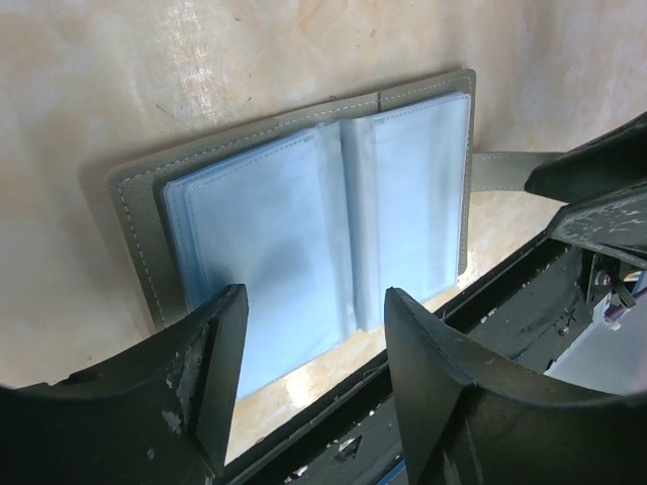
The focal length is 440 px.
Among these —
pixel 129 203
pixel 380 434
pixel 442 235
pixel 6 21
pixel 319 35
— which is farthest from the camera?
pixel 380 434

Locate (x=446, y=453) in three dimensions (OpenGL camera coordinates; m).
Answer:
(0.021, -0.037, -0.076)

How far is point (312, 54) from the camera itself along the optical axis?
147 mm

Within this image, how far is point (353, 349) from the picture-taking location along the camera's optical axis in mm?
214

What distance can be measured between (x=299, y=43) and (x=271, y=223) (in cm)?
6.0

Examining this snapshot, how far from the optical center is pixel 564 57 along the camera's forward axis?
243 mm

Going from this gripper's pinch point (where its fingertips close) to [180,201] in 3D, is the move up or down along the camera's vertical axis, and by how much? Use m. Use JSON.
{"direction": "up", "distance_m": 0.032}

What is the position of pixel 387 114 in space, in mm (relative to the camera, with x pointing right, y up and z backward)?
(24, 48, -163)

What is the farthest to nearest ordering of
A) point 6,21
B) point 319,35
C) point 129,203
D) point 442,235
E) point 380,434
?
point 380,434
point 442,235
point 319,35
point 129,203
point 6,21

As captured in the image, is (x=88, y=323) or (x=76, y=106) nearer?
(x=76, y=106)

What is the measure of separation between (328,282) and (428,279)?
5.8 centimetres

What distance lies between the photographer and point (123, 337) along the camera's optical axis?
0.457ft

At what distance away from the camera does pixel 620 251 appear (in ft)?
0.573

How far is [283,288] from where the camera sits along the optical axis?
0.164 meters

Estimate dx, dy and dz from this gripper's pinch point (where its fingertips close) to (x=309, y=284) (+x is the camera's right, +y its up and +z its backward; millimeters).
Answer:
(-1, 3, -21)

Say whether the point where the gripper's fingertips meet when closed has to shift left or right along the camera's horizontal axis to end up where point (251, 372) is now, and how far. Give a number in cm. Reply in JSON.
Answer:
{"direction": "left", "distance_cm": 2.4}

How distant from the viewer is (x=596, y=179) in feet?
0.637

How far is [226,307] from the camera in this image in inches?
4.67

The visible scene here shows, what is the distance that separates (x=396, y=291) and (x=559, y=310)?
275mm

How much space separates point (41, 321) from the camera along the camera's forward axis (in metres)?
0.122

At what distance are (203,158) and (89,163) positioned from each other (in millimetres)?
33

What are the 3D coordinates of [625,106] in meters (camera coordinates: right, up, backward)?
(0.215, 0.097, -0.314)

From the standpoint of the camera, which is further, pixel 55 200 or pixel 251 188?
pixel 251 188

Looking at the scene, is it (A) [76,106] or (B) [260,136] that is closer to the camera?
(A) [76,106]

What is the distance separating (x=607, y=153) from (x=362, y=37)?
116 mm

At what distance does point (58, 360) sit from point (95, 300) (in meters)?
0.021

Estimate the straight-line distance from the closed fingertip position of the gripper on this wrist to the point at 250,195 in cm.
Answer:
4.1
